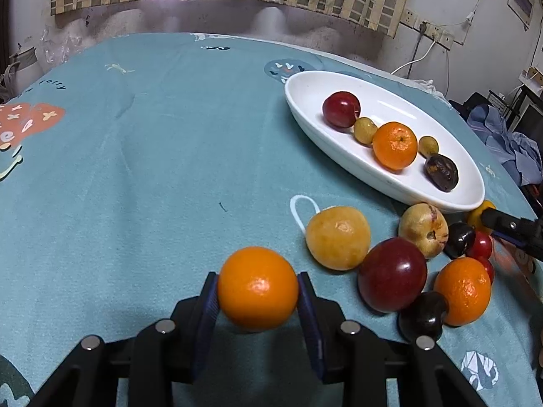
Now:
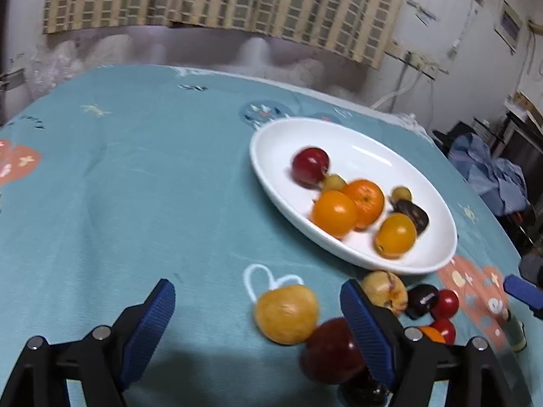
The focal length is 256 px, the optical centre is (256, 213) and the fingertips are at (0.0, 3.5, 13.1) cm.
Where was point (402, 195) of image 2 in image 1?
[429, 145]
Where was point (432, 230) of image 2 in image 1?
[461, 177]
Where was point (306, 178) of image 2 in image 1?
[338, 121]
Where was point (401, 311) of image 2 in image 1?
[443, 243]
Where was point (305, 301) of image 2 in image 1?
[360, 219]
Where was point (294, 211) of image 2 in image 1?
[336, 141]
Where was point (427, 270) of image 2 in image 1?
[464, 207]
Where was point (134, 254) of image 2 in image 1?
[173, 187]
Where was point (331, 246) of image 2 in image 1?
[375, 177]
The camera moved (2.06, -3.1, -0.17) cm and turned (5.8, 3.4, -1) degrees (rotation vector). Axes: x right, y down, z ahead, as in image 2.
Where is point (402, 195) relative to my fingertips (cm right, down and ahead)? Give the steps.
Match in image 1: (429, 145)
Lens distortion: too large to triangulate
Depth ~ 26.2 cm
Right of the camera ~ 17.0 cm
Down from the camera ~ -2.0 cm
From the fingertips = (right, down, depth) - fingertips = (17.0, -2.0, 26.2) - (0.0, 3.5, 13.1) = (17.0, -5.5, 13.1) cm
Between the fingers? no
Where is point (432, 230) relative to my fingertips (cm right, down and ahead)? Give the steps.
Match in image 1: (461, 177)
Lens distortion: too large to triangulate
Depth ~ 25.0 cm
Right of the camera ~ 20.7 cm
Down from the camera ~ 2.0 cm
From the fingertips = (right, down, depth) - fingertips = (20.7, 2.0, 25.0) - (0.0, 3.5, 13.1) = (20.7, -1.5, 11.9) cm
Between the fingers? no
